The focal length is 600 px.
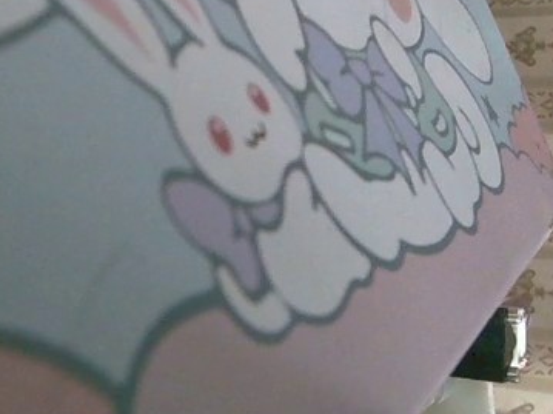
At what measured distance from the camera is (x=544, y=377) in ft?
2.194

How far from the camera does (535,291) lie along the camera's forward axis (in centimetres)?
68.3

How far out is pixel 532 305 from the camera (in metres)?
0.682

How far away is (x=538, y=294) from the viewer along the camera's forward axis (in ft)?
2.237

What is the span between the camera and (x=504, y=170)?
0.382 ft

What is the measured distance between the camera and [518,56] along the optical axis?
72.4 centimetres

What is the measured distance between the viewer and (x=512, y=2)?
2.412ft
